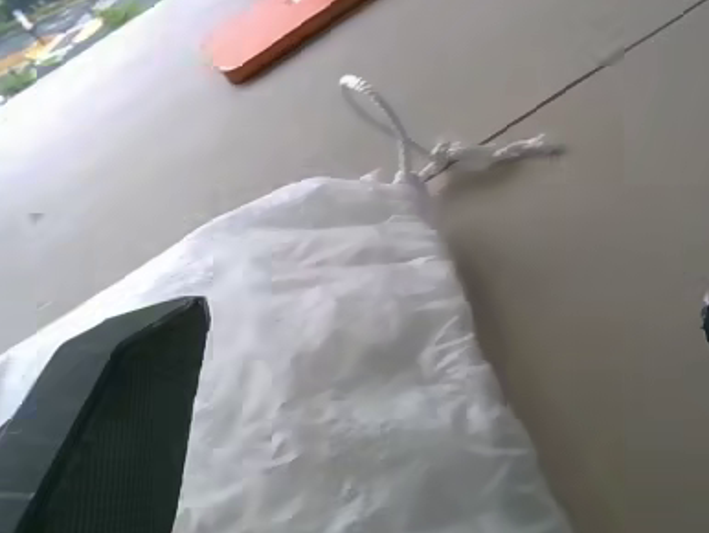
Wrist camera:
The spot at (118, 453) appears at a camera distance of 7.2 cm.
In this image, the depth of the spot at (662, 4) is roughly 25.2 cm.
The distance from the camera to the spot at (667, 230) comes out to 17.9 cm.
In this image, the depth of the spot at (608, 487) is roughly 13.4 cm.
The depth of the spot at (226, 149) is 33.1 cm.
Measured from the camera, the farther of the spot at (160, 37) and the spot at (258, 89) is the spot at (160, 37).
